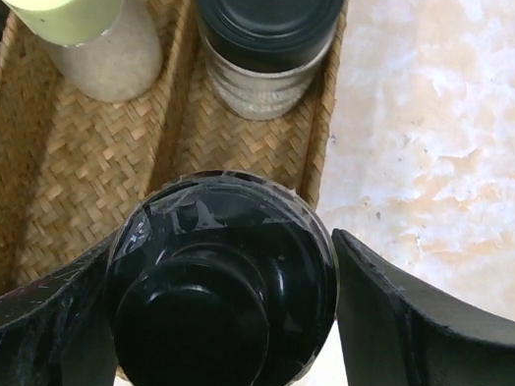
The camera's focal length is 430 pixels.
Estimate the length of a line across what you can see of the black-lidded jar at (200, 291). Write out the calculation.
Real size ≈ 5.9 cm
Edge pixels: (108, 300), (336, 278)
Apparent size = sqrt((336 - 108)^2 + (300 - 278)^2) = 229 px
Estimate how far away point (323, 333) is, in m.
0.110
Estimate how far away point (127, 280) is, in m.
0.104
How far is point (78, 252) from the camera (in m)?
0.265
